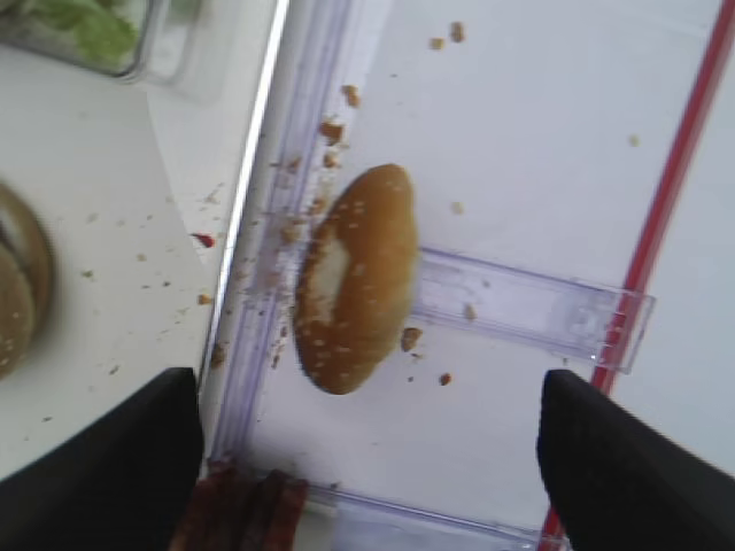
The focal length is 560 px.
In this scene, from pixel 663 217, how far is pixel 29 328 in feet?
0.960

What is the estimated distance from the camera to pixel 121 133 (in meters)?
0.256

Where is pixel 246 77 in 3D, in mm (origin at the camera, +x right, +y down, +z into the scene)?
(-56, -81, 251)

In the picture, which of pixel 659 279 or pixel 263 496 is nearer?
pixel 263 496

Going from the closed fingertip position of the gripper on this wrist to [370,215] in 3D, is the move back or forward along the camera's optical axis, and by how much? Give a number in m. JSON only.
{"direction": "forward", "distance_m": 0.068}

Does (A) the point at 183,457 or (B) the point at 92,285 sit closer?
(A) the point at 183,457

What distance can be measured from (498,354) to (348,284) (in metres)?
0.117

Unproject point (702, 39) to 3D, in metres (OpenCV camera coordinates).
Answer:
(0.144, -0.095, 0.245)

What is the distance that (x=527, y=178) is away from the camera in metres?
0.257

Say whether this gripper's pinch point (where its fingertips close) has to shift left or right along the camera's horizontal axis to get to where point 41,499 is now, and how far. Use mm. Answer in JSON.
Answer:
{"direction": "left", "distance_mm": 41}

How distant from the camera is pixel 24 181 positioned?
0.260 meters

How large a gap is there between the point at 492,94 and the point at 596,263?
9.2 cm

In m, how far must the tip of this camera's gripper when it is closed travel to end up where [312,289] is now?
0.085

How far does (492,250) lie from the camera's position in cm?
26.2

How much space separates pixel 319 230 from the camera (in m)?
0.206

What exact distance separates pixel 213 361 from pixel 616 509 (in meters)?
0.220

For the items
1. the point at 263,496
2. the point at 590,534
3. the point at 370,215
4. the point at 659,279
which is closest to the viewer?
the point at 590,534

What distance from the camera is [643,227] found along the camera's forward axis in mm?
259

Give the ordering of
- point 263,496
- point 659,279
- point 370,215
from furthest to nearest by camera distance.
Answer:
point 659,279
point 263,496
point 370,215

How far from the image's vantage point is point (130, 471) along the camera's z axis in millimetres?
89

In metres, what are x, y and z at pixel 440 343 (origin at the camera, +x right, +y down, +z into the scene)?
(0.034, 0.041, 0.270)

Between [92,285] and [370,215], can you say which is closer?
[370,215]

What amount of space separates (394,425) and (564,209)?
13.2 cm

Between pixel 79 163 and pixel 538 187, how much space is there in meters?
0.210

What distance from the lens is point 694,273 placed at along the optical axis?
0.859 feet

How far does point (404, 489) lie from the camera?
28.2 centimetres

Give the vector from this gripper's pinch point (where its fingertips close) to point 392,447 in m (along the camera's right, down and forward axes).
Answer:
(0.011, 0.061, 0.160)
